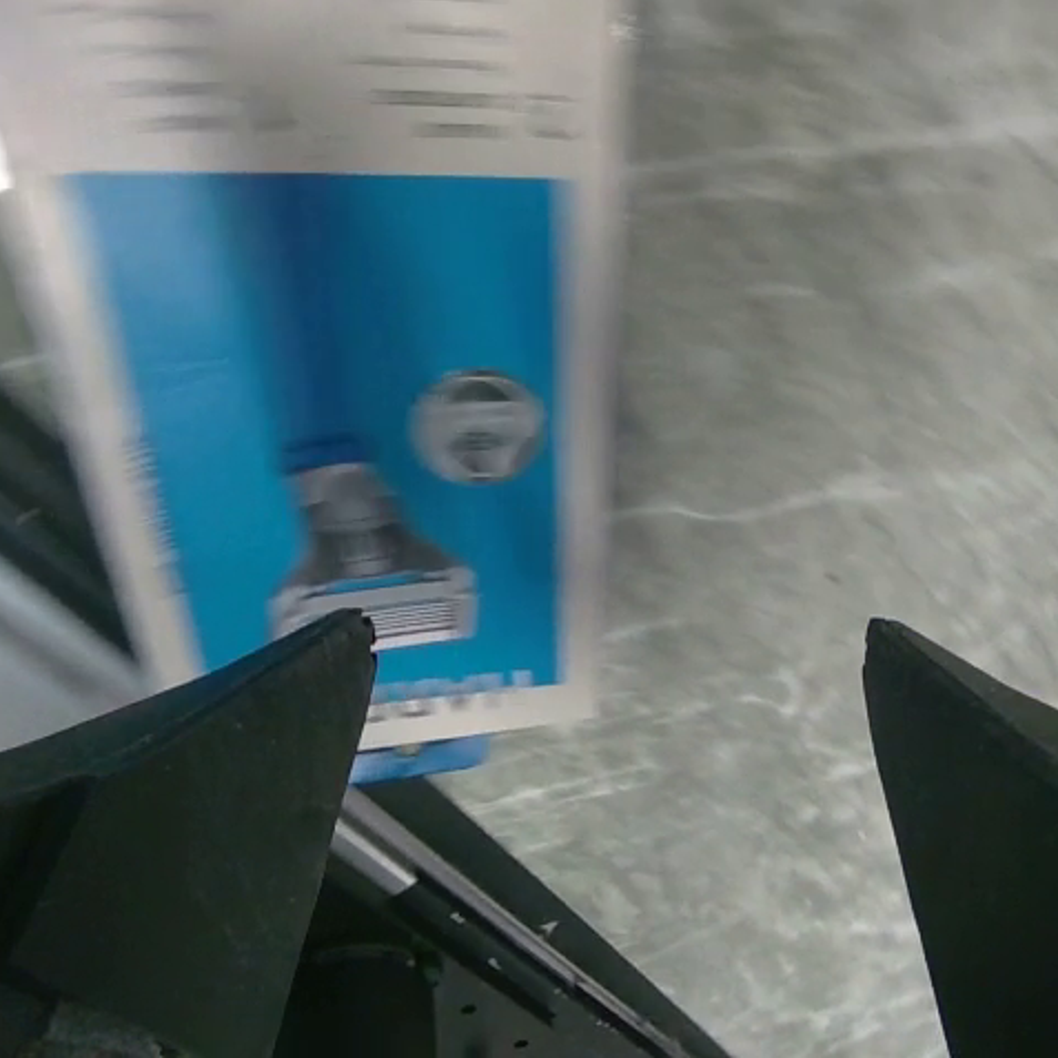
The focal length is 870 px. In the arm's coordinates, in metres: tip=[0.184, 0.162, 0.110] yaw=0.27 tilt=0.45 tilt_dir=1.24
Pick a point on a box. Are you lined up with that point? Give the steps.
Box: at (316, 225)
Where the gripper would land: (553, 467)
Offset right in the image ≈ -0.043 m
Offset up in the image ≈ 0.058 m
Image right, in the arm's axes = (cos(yaw), sin(yaw)) = (cos(0.27), sin(0.27)) = (0.964, 0.267)
Image up, in the arm's axes = (-sin(yaw), cos(yaw)) = (-0.267, 0.964)
Move = offset right * image right + offset up * image up = -0.043 * (0.964, 0.267) + 0.058 * (-0.267, 0.964) = (-0.057, 0.044) m
Goal = tip + move = (0.184, 0.162) + (-0.057, 0.044) = (0.127, 0.206) m
Length of the move = sqrt((-0.057)^2 + 0.044^2) = 0.072 m
Lined up (within 0.02 m)? 0.072 >= 0.02, so no
